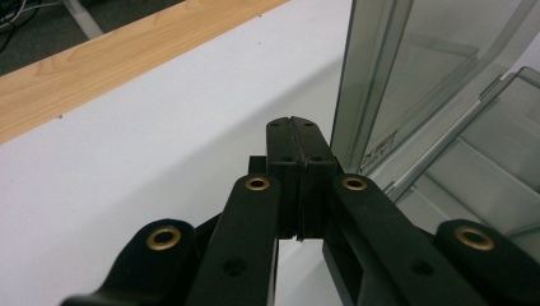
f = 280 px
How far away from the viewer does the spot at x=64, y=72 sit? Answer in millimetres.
Approximately 259 mm.
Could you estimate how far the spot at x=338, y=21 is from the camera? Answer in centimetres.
Approximately 28.8 cm.
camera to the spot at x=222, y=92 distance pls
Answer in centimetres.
Approximately 23.0 cm.
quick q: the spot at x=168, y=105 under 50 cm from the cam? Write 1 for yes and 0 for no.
1
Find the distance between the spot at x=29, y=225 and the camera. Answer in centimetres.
Approximately 16.7 cm.
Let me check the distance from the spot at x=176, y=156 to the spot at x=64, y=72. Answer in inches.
Approximately 6.4 in.
